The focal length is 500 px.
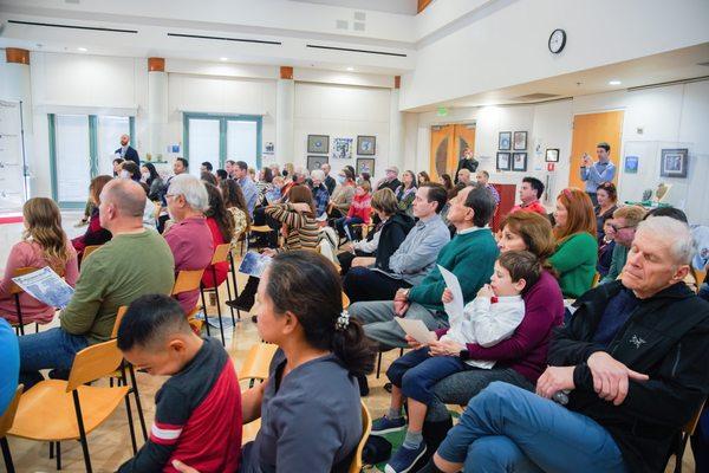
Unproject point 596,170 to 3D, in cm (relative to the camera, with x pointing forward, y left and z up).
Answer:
(754, -363, 98)

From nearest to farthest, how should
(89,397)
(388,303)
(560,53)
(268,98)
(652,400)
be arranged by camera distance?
(652,400), (89,397), (388,303), (560,53), (268,98)

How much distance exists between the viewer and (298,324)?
134 cm

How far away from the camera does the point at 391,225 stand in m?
4.16

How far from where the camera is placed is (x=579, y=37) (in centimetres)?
697

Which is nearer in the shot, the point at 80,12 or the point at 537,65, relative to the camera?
the point at 537,65

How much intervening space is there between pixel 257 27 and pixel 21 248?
10031mm

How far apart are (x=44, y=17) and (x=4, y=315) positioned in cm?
1009

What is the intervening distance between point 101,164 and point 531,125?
1022 cm

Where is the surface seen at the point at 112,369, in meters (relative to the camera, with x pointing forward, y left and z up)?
(2.08, 1.00, -0.55)

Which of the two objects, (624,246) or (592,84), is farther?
(592,84)

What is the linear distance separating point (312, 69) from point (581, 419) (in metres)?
12.7

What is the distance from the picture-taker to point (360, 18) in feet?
40.8

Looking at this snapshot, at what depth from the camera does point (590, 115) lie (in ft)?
29.0

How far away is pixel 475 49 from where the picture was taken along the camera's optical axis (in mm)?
9820

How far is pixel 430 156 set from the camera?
46.2 feet

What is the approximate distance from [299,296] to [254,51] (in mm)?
11654

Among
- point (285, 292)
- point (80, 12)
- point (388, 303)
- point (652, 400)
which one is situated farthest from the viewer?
point (80, 12)

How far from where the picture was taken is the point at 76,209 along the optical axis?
12.5 metres

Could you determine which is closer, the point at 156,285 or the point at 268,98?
the point at 156,285

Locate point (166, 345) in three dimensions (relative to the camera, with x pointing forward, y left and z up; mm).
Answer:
(1494, 560, -325)

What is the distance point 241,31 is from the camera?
11641 millimetres

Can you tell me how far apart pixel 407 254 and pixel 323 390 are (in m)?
2.50
